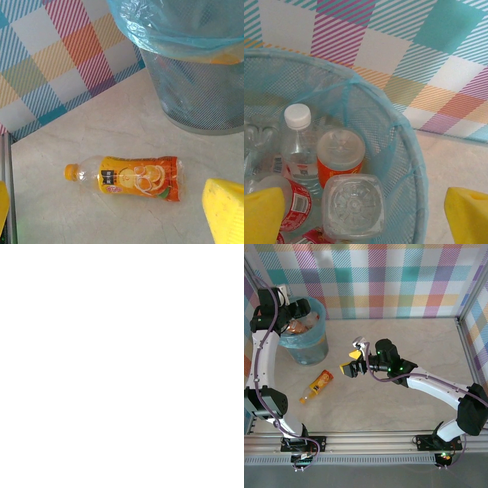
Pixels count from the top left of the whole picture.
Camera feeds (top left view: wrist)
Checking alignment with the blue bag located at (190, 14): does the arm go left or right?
Pretty sure it's right.
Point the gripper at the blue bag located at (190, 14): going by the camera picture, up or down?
Go up.
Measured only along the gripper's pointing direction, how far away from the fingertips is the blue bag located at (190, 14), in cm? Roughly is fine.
Around 20 centimeters to go.
